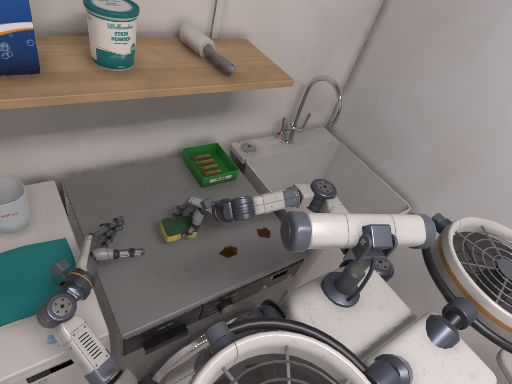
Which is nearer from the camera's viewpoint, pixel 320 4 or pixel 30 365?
pixel 30 365

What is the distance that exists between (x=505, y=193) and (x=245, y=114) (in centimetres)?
97.1

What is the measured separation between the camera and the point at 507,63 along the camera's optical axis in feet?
3.600

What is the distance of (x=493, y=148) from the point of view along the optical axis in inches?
46.57

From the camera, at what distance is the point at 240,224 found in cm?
115.8

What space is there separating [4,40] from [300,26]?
92.1cm

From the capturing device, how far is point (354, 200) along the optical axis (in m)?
1.683

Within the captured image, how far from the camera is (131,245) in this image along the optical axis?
0.995 metres

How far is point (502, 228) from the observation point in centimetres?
81.1

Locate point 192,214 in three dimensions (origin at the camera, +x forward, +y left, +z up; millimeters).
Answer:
(1033, 189, -67)

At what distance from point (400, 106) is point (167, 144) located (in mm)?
945

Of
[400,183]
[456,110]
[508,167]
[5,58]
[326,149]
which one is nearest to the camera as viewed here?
[5,58]

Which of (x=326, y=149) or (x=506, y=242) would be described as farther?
(x=326, y=149)

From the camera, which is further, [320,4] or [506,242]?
[320,4]

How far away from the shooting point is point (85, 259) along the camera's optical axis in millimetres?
756

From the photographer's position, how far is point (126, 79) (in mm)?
771

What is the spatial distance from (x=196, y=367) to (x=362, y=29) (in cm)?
137.7

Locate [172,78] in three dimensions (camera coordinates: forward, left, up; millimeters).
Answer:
(826, 199, 270)

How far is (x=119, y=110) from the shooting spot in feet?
3.530

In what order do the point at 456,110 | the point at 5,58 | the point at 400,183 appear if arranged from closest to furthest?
the point at 5,58, the point at 456,110, the point at 400,183

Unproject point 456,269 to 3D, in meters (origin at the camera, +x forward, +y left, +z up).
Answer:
(0.679, -0.392, -0.152)

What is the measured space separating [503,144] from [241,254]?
941 millimetres

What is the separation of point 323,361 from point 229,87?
2.166 ft
